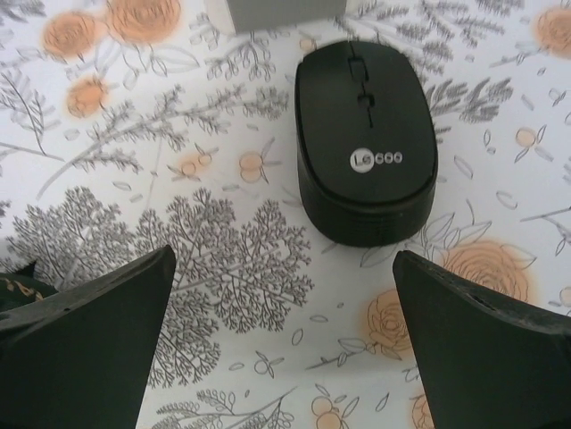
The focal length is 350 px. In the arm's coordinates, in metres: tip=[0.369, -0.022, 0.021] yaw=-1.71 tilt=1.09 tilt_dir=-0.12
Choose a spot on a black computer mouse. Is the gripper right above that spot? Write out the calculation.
Black computer mouse: pixel (366, 143)
Where the gripper would land: (284, 260)
Error right in the image: about 0.034 m
Error up in the image: about 0.044 m
Image right, in the arm's axes = (cos(yaw), sin(yaw)) = (cos(-1.71), sin(-1.71)) = (-0.139, -0.990)
Image up, in the arm's axes = (-sin(yaw), cos(yaw)) = (0.990, -0.139)
Move = error right * image right + error up * image up = 0.034 * (-0.139, -0.990) + 0.044 * (0.990, -0.139) = (0.039, -0.040) m
Goal = tip + move = (0.369, -0.022) + (0.039, -0.040) = (0.408, -0.062) m
Length of the move = sqrt(0.039^2 + (-0.040)^2) = 0.056 m
Lined up (within 0.02 m)? 0.056 >= 0.02, so no
